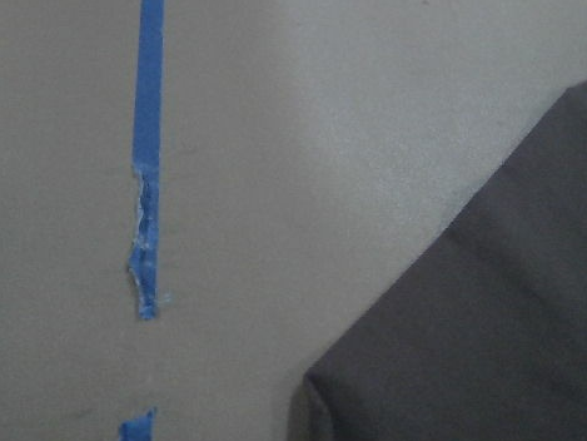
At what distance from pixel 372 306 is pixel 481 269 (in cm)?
4.0

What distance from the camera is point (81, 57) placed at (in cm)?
23.7

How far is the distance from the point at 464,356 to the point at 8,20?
8.86 inches

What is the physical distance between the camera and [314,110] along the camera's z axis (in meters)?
0.229

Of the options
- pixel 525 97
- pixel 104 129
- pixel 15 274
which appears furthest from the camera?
pixel 525 97

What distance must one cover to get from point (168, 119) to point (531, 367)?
0.153 m

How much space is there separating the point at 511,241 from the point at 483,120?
0.055 m

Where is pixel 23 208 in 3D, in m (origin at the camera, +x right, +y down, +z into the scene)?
(-0.094, -0.004, 0.200)

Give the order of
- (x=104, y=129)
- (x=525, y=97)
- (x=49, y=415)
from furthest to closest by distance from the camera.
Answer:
(x=525, y=97) → (x=104, y=129) → (x=49, y=415)

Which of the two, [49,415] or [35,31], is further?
[35,31]

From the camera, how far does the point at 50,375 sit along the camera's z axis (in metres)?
0.172

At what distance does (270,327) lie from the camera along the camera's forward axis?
0.184 meters

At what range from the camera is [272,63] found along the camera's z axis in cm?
24.0

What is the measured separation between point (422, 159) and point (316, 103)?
0.047m

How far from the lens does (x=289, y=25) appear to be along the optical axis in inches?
9.92

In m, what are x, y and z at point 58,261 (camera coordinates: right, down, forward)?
(-0.078, 0.013, 0.191)

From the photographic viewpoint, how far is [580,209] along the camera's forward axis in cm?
21.1

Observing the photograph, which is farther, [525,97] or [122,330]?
[525,97]

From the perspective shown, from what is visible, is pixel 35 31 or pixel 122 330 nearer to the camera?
pixel 122 330

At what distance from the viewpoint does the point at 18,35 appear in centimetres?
24.1

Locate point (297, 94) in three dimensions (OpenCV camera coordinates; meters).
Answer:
(0.001, -0.050, 0.233)

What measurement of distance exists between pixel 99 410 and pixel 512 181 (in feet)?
0.530

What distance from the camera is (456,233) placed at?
20.5cm
